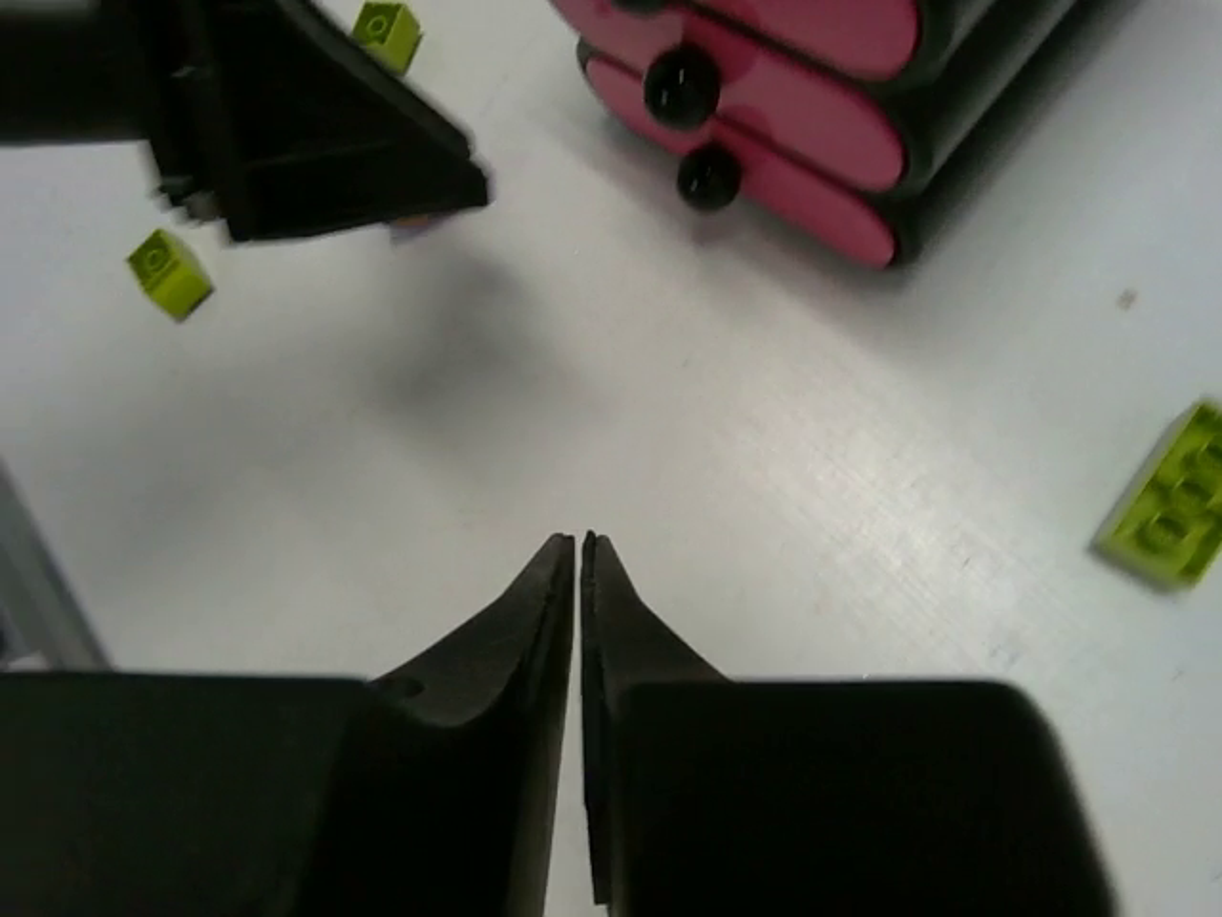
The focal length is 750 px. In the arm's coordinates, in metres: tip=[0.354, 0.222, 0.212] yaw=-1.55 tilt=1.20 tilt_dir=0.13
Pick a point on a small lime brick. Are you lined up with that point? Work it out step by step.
Small lime brick: at (172, 276)
Spot straight below the gripper: (725, 632)
Offset right in the picture ≈ -0.327 m
Offset up in the picture ≈ 0.220 m
Picture right, in the arm's axes = (cos(yaw), sin(yaw)) = (cos(-1.55), sin(-1.55)) = (0.021, -1.000)
Picture up, in the arm's axes = (-sin(yaw), cos(yaw)) = (1.000, 0.021)
Move = offset right * picture right + offset up * picture up = -0.327 * (0.021, -1.000) + 0.220 * (1.000, 0.021) = (0.213, 0.332) m
Target = tip + move = (0.354, 0.222) + (0.213, 0.332) = (0.567, 0.554) m
Length of the move = sqrt(0.213^2 + 0.332^2) = 0.394 m
Lined up (within 0.02 m)? 0.394 >= 0.02, so no
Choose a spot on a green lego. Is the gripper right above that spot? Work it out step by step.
Green lego: at (388, 29)
Spot straight below the gripper: (725, 632)
Offset right in the picture ≈ -0.185 m
Offset up in the picture ≈ 0.360 m
Picture right, in the arm's axes = (cos(yaw), sin(yaw)) = (cos(-1.55), sin(-1.55)) = (0.021, -1.000)
Picture up, in the arm's axes = (-sin(yaw), cos(yaw)) = (1.000, 0.021)
Move = offset right * picture right + offset up * picture up = -0.185 * (0.021, -1.000) + 0.360 * (1.000, 0.021) = (0.356, 0.193) m
Target = tip + move = (0.354, 0.222) + (0.356, 0.193) = (0.710, 0.415) m
Length of the move = sqrt(0.356^2 + 0.193^2) = 0.405 m
Lined up (within 0.02 m)? 0.405 >= 0.02, so no
